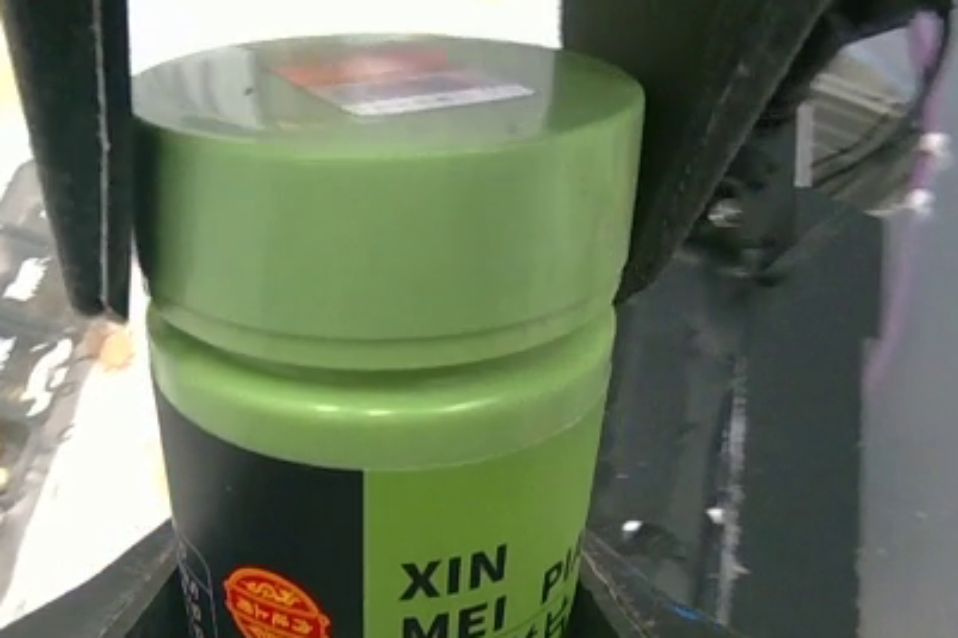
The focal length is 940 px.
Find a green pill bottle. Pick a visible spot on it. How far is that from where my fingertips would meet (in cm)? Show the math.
Where the fingertips would meet: at (381, 533), depth ≈ 14.9 cm
Green pill bottle: at (390, 232), depth ≈ 7.2 cm
Forward = object depth − fingertip depth = 7.2 − 14.9 = -7.7 cm
Right of the fingertips ≈ 0.1 cm
Down from the fingertips ≈ -3.2 cm
Distance = √(forward² + right² + down²) = √((-7.7)² + 0.1² + (-3.2)²) = 8.3 cm
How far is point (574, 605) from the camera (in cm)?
11.3
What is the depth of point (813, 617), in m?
0.338
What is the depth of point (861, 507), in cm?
36.0
